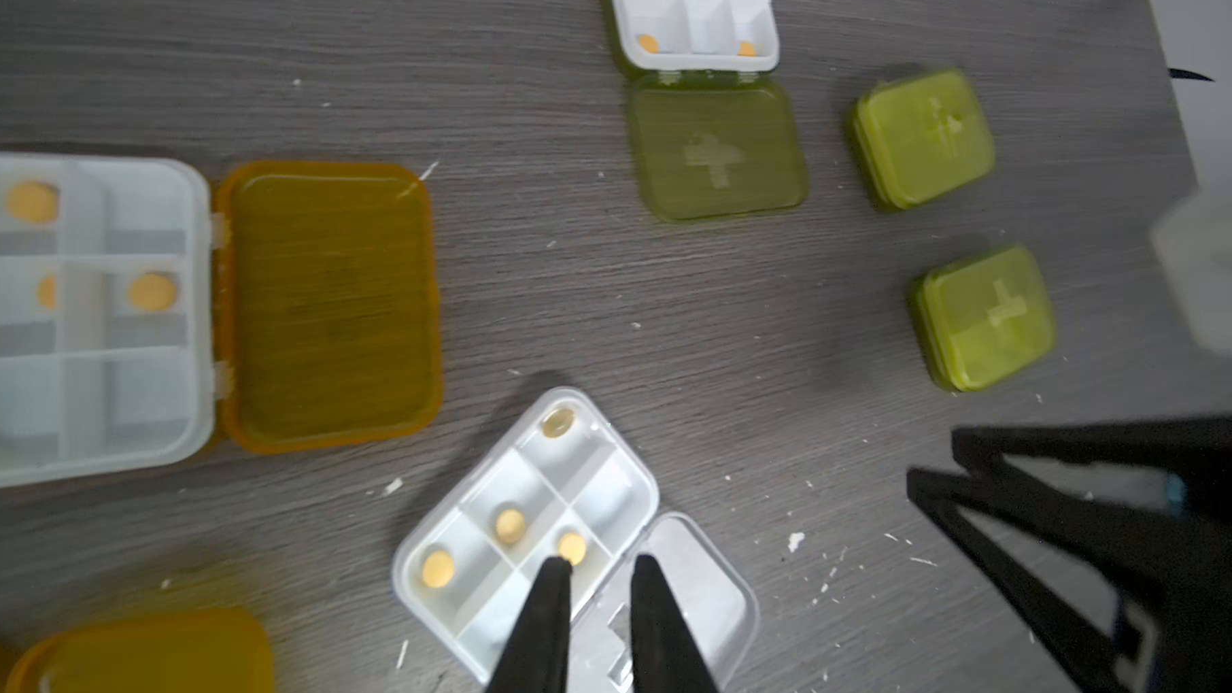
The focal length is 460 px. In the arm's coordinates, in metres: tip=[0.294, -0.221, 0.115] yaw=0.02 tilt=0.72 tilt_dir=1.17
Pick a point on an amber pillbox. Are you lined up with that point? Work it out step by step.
Amber pillbox: at (69, 316)
Going straight down, the gripper lands at: (509, 505)
Error right in the picture ≈ -0.138 m
Error up in the picture ≈ 0.062 m
Picture right, in the arm's axes = (cos(yaw), sin(yaw)) = (cos(0.02), sin(0.02)) = (1.000, 0.020)
Picture up, in the arm's axes = (-sin(yaw), cos(yaw)) = (-0.020, 1.000)
Move = error right * picture right + error up * picture up = -0.138 * (1.000, 0.020) + 0.062 * (-0.020, 1.000) = (-0.139, 0.059) m
Goal = tip + move = (0.294, -0.221) + (-0.139, 0.059) = (0.155, -0.162) m
Distance to move = sqrt((-0.139)^2 + 0.059^2) = 0.151 m
Lined up (within 0.02 m)? 0.151 >= 0.02, so no
